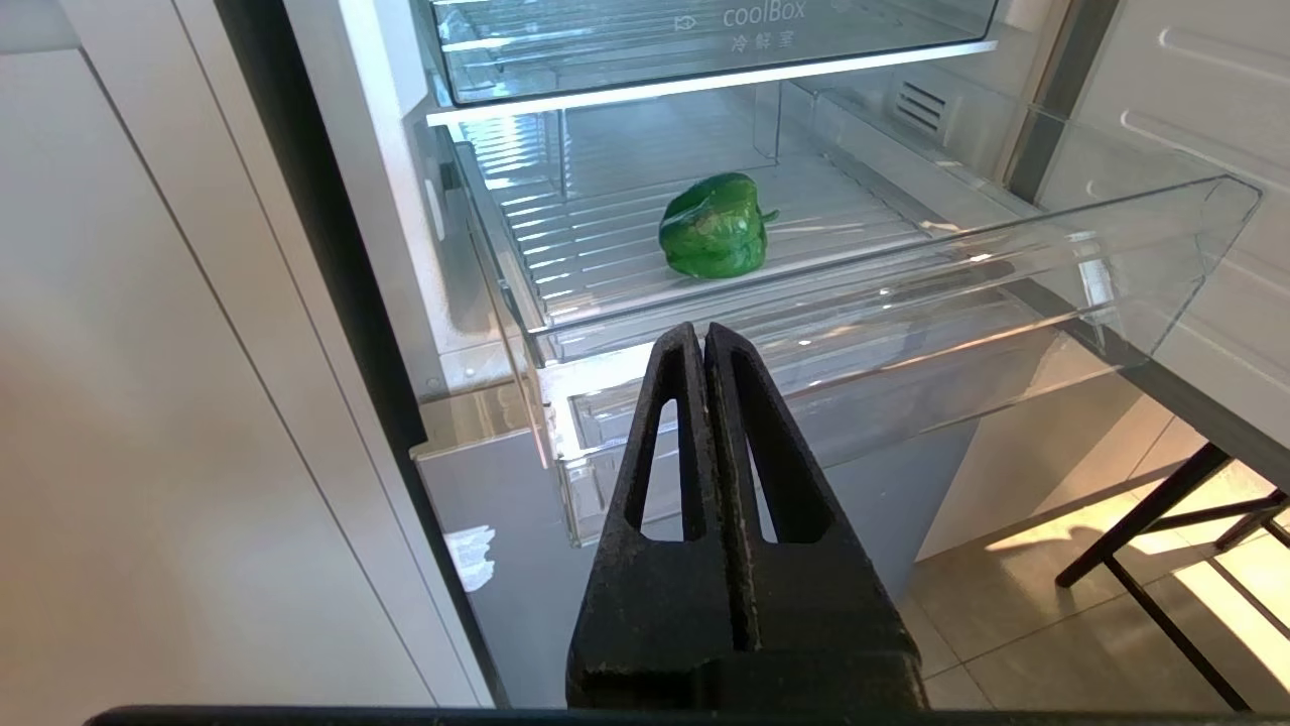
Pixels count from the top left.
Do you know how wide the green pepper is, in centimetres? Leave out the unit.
8.4
